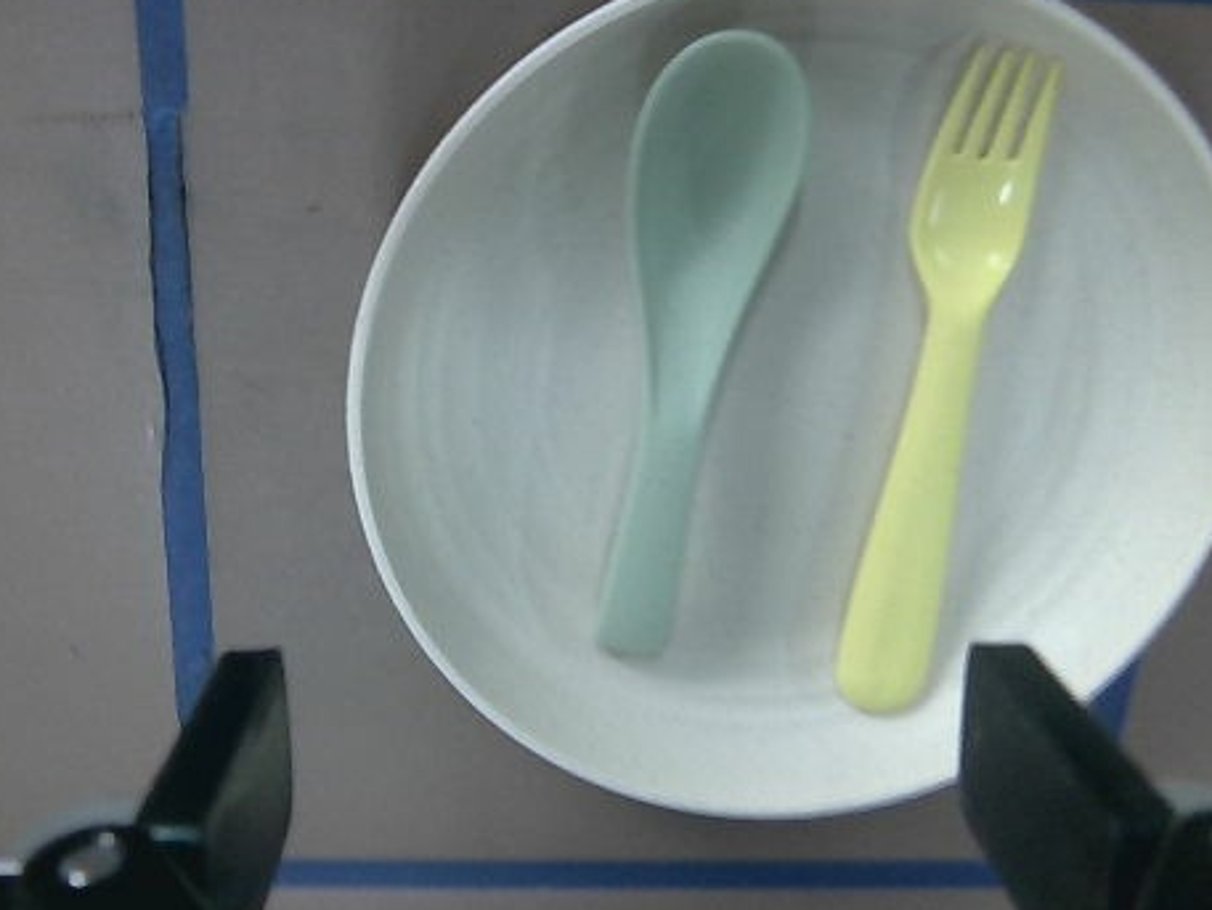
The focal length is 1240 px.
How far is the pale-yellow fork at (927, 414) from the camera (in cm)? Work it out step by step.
Actual size ≈ 15.9 cm
Edge pixels: (863, 710), (1007, 49)
Size in the image = √((1007 − 863)² + (710 − 49)²) = 677 px
Distance = focal length × actual size / size in the image = 1240 × 15.9 / 677 = 29.1 cm
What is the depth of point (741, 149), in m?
0.269
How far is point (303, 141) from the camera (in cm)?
26.8
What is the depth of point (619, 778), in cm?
30.1
